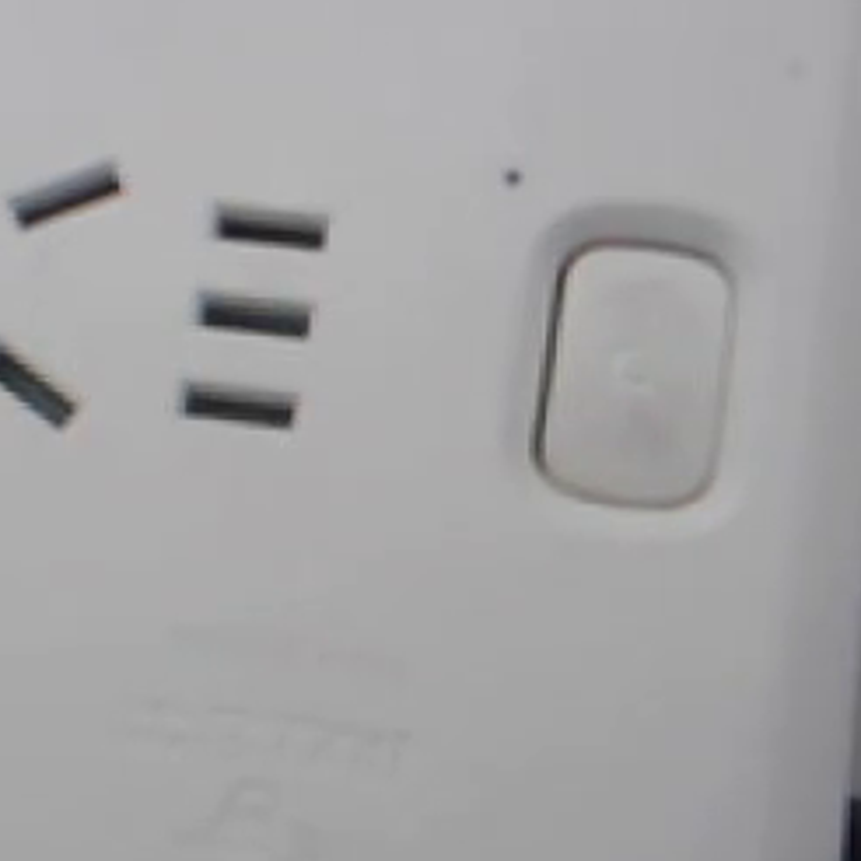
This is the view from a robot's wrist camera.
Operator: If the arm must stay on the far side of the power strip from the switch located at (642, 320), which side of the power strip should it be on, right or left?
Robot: left
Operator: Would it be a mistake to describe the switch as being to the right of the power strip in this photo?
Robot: no
